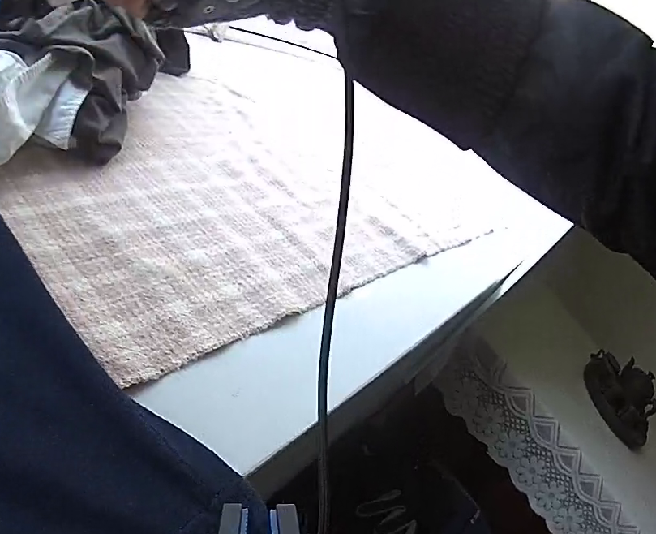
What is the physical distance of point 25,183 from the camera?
0.301m

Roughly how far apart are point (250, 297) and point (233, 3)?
0.659 ft

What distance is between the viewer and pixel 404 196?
67.4 cm

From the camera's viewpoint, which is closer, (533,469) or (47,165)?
(47,165)

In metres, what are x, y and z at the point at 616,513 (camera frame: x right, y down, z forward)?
(0.588, 0.432, 0.777)

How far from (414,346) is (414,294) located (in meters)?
0.077

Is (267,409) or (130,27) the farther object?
(130,27)

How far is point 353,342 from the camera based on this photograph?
0.355 m

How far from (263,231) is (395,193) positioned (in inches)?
11.82

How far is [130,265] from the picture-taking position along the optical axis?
29.1 centimetres

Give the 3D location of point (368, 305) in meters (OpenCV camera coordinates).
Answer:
(0.033, 0.031, 0.406)

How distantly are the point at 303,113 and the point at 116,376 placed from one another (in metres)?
0.594

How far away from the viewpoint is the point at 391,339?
0.388m

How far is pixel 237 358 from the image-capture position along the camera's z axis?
0.920 feet

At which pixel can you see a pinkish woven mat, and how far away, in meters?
[204,218], 0.374 meters

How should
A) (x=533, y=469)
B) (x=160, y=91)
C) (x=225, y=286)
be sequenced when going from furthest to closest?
(x=533, y=469) > (x=160, y=91) > (x=225, y=286)

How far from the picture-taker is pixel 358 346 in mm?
355

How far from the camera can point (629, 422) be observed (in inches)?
38.73

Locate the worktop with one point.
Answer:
(268, 397)
